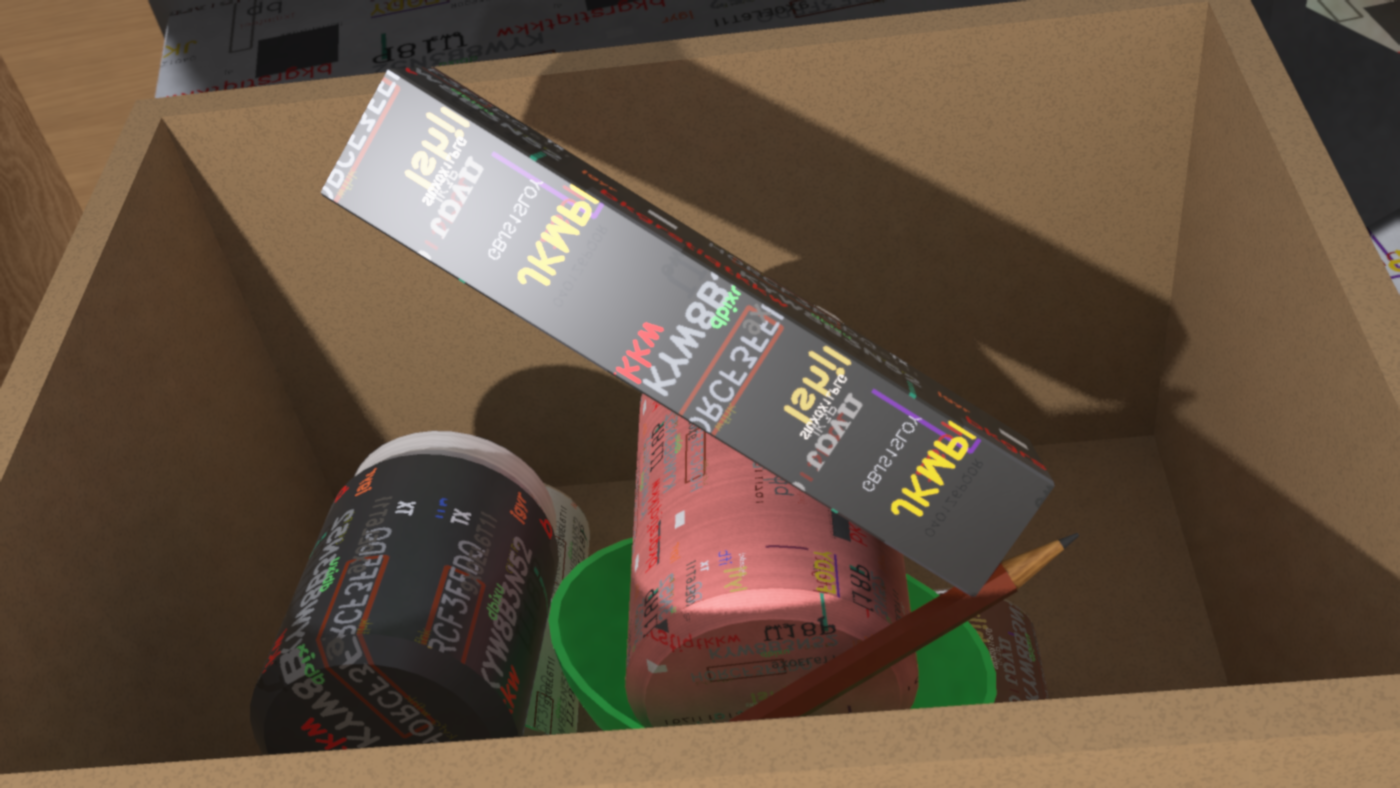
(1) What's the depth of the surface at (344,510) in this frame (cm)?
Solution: 49.4
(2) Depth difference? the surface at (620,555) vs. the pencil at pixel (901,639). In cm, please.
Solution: 11.7
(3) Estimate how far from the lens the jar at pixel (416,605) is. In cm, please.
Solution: 44.4
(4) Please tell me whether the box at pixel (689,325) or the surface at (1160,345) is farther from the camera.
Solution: surface at (1160,345)
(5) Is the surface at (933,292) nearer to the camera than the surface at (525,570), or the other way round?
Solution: surface at (525,570)
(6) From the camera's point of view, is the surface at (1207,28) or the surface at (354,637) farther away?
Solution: surface at (1207,28)
